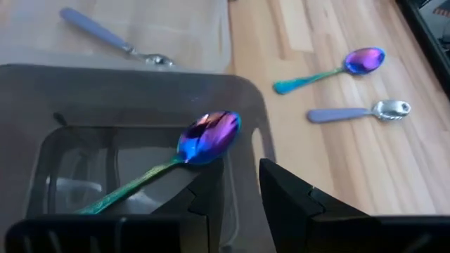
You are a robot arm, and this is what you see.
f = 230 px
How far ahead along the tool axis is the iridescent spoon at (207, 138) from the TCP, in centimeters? The forward offset of the iridescent spoon at (207, 138) from the gripper's fingertips along the tool axis is 9.4 centimeters.
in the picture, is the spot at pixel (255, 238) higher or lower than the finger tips In the picture, the spot at pixel (255, 238) appears lower than the finger tips.
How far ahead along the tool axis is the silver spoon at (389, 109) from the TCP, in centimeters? The forward offset of the silver spoon at (389, 109) from the gripper's fingertips along the tool axis is 21.5 centimeters.
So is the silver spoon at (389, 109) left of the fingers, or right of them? To bring the tool in line with the silver spoon at (389, 109), nudge it right.
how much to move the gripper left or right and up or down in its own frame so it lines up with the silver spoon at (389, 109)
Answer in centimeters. To line the gripper up with the silver spoon at (389, 109) in its own frame, it should move 22.5 centimeters to the right and 3.3 centimeters down.
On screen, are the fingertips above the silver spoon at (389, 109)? No.
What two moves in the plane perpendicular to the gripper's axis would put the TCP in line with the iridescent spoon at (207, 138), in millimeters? To line the gripper up with the iridescent spoon at (207, 138) in its own frame, it should move 25 millimeters to the left and 25 millimeters down.
